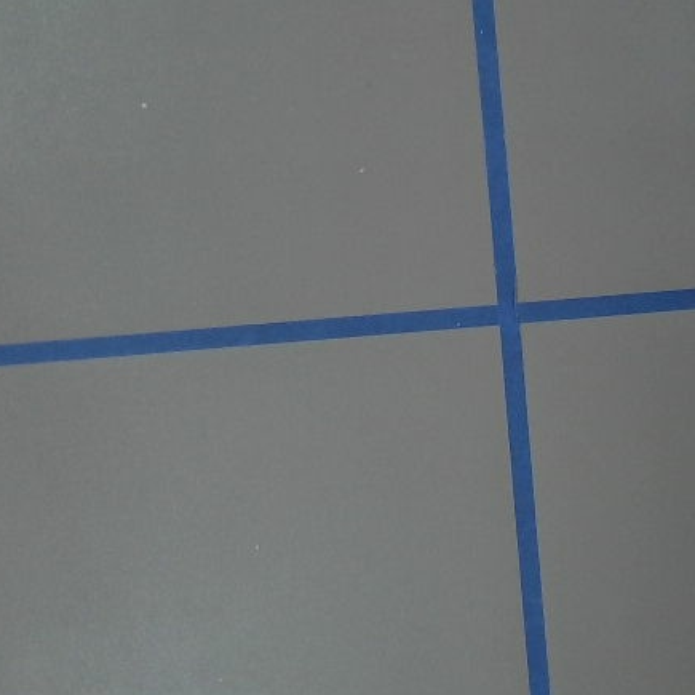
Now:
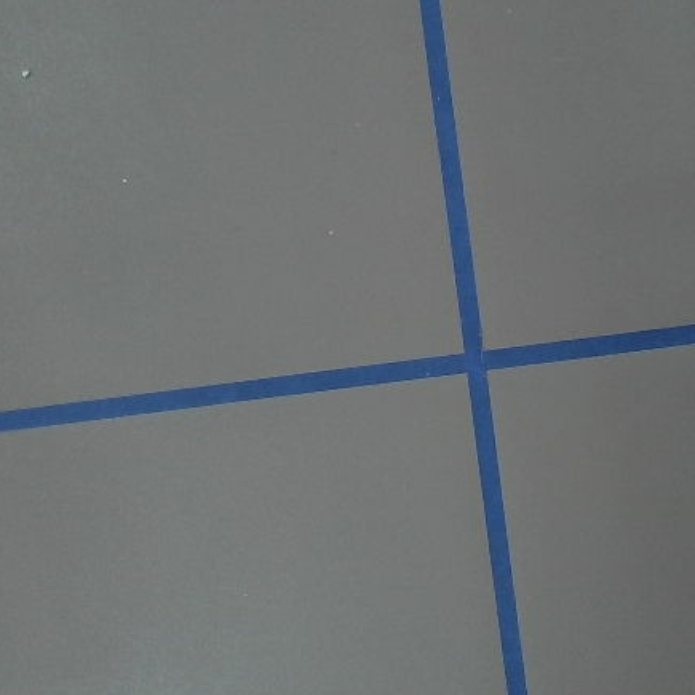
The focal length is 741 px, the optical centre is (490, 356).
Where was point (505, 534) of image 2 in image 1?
[531, 496]
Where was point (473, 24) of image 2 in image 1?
out of view
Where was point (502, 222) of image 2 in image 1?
[543, 167]
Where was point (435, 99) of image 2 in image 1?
[478, 32]
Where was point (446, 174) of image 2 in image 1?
[486, 113]
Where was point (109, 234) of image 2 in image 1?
[126, 161]
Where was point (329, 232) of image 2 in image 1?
[360, 169]
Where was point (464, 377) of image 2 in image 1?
[496, 330]
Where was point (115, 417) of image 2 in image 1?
[127, 356]
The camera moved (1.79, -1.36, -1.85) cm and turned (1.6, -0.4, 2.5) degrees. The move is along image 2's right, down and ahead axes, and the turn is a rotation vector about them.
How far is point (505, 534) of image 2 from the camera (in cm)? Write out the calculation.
Match in image 1: (531, 496)
Lens distortion: small
With the camera's turn undone = (531, 496) rotated by (-1.6, 0.4, -2.5) degrees = (543, 516)
Disparity in x = 543 - 505 = 38 px
Pixels from centre = 543 - 490 = 53 px
Depth = (focal length * move right - pixels from centre * move ahead) / disparity = (741 * 1.79 - 53 * (-1.85)) / 38 = (1326.39 - (-98.05)) / 38 = 1424.44 / 38 = 37.5 cm
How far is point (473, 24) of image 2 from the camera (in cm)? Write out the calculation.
Match in image 1: out of view, so can't triangulate
Depth: about 36.8 cm
